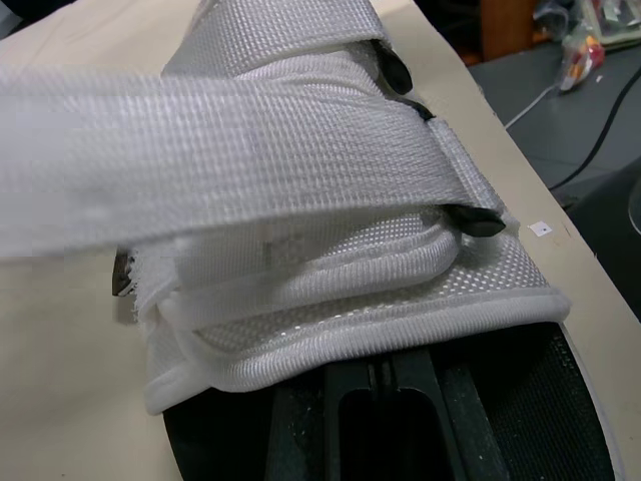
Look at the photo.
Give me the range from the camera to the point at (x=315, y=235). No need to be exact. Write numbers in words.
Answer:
six centimetres
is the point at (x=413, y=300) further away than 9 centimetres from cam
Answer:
no
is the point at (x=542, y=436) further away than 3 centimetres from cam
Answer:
yes
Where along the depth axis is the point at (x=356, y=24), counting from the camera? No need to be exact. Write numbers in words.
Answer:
nine centimetres
